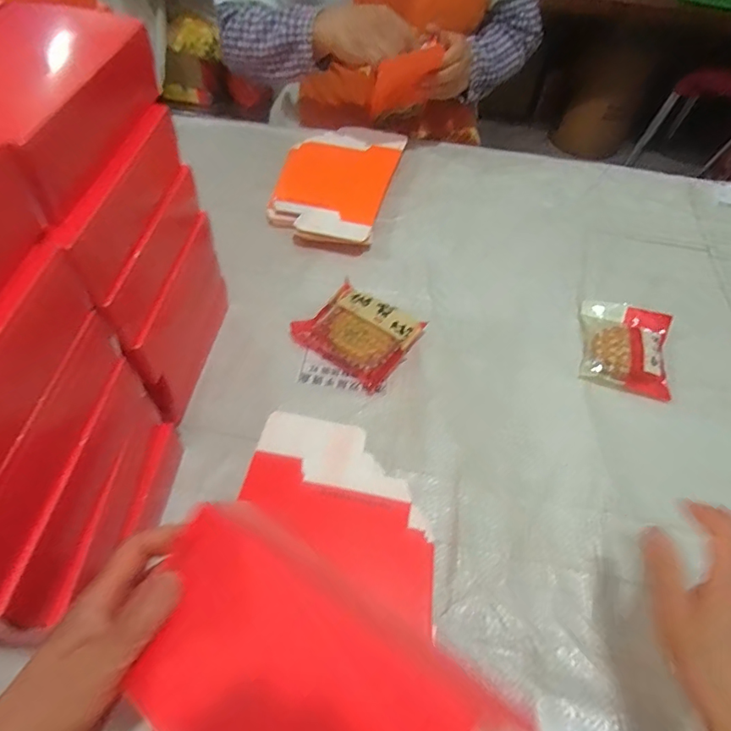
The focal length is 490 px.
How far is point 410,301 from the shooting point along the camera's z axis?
623mm

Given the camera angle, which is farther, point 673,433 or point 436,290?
point 436,290

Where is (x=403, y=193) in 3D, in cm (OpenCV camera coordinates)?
(6.1, -27.2, 77.1)

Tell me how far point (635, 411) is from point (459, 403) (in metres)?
0.194

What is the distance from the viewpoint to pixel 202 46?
6.910ft

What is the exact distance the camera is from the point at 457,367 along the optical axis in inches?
22.06

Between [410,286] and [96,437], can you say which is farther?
[410,286]

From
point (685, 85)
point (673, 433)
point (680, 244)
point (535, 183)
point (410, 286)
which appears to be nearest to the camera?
point (673, 433)

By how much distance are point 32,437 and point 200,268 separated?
0.825 ft

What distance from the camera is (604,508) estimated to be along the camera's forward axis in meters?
0.459

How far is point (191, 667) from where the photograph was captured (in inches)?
8.89

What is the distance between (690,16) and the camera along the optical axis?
5.488 ft

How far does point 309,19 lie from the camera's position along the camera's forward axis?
715 mm

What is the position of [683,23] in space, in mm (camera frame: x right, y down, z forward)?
(1104, -1189, 1697)

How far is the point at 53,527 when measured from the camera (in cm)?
29.2

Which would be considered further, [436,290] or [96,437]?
[436,290]

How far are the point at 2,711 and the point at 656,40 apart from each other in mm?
2370

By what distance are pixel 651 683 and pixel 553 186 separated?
0.699m

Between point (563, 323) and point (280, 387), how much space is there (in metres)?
0.356

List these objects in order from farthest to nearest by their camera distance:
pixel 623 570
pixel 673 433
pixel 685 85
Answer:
pixel 685 85
pixel 673 433
pixel 623 570

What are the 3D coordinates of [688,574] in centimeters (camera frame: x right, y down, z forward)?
(21.5, 14.0, 32.6)

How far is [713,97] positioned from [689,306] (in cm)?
179.5

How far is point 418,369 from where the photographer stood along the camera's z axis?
21.91 inches
